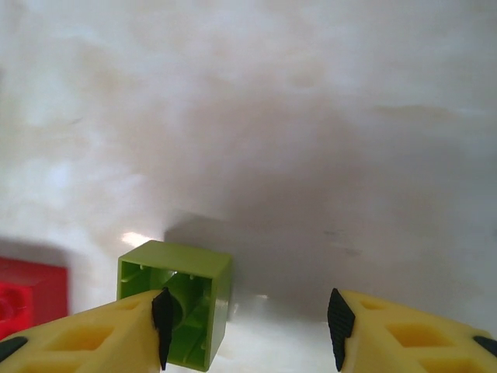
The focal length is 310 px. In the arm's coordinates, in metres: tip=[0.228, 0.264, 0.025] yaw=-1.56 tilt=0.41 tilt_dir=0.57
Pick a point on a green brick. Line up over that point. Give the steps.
Green brick: at (178, 260)
Where the gripper would land: (260, 283)
Error right in the image: about -0.024 m
Error up in the image: about 0.011 m
Image right, in the arm's axes = (cos(yaw), sin(yaw)) = (cos(-1.56), sin(-1.56)) = (0.011, -1.000)
Image up, in the arm's axes = (-sin(yaw), cos(yaw)) = (1.000, 0.011)
Move = error right * image right + error up * image up = -0.024 * (0.011, -1.000) + 0.011 * (1.000, 0.011) = (0.011, 0.024) m
Goal = tip + move = (0.228, 0.264) + (0.011, 0.024) = (0.239, 0.288) m
Length of the move = sqrt(0.011^2 + 0.024^2) = 0.026 m
Lined up to begin with (within 0.02 m)? 0.026 >= 0.02, so no
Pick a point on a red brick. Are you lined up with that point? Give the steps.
Red brick: at (27, 299)
Where the gripper would land: (260, 283)
Error right in the image: about -0.081 m
Error up in the image: about -0.005 m
Image right, in the arm's axes = (cos(yaw), sin(yaw)) = (cos(-1.56), sin(-1.56)) = (0.011, -1.000)
Image up, in the arm's axes = (-sin(yaw), cos(yaw)) = (1.000, 0.011)
Move = error right * image right + error up * image up = -0.081 * (0.011, -1.000) + (-0.005) * (1.000, 0.011) = (-0.006, 0.081) m
Goal = tip + move = (0.228, 0.264) + (-0.006, 0.081) = (0.222, 0.345) m
Length of the move = sqrt((-0.006)^2 + 0.081^2) = 0.081 m
Lined up (within 0.02 m)? 0.081 >= 0.02, so no
